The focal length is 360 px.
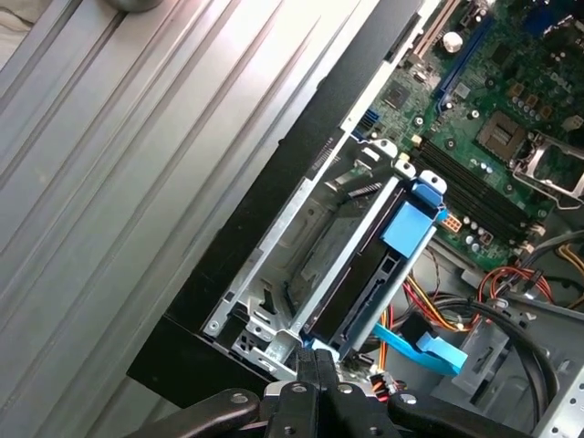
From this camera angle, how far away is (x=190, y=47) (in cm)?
35.0

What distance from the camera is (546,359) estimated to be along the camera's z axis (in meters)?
0.26

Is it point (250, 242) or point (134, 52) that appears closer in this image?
point (250, 242)

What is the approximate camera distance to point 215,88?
35.3cm

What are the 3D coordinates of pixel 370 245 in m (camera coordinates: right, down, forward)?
(0.045, 0.013, 0.208)

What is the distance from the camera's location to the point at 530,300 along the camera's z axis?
0.31 m

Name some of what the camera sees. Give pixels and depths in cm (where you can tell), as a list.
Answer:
- disk (354, 274): 20.7 cm
- metal cage (265, 274)

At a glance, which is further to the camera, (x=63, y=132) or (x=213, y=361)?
(x=63, y=132)

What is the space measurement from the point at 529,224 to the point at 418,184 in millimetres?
219

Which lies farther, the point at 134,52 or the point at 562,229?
the point at 562,229

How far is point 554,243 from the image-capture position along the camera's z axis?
35.2 cm

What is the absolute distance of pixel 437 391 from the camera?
357 millimetres

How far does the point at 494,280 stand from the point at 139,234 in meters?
0.34

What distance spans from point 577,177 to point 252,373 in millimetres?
367

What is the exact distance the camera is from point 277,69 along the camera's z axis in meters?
0.36

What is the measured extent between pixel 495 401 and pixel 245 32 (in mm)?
434

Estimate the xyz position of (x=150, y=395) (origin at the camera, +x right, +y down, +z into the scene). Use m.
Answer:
(-0.138, 0.168, 0.349)

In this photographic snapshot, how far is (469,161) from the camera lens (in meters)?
0.36
